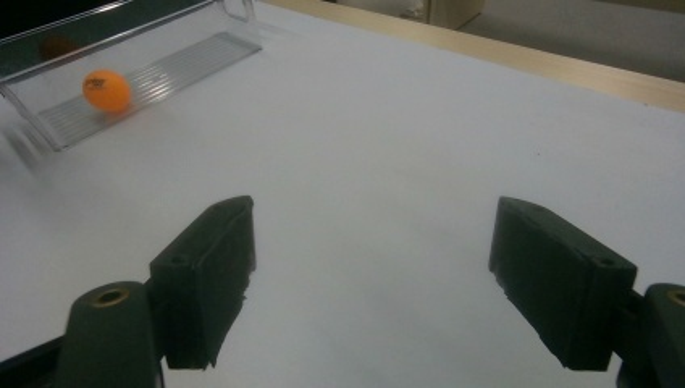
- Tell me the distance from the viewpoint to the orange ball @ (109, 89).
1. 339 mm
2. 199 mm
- 1. 339 mm
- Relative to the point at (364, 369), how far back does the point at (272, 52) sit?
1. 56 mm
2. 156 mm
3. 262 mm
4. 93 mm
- 3. 262 mm
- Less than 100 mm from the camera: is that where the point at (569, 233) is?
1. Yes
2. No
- 1. Yes
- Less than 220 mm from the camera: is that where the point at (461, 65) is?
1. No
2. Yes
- 1. No
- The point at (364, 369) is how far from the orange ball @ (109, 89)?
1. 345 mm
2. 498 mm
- 1. 345 mm
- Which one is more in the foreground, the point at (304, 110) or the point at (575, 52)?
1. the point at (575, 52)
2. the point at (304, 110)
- 2. the point at (304, 110)
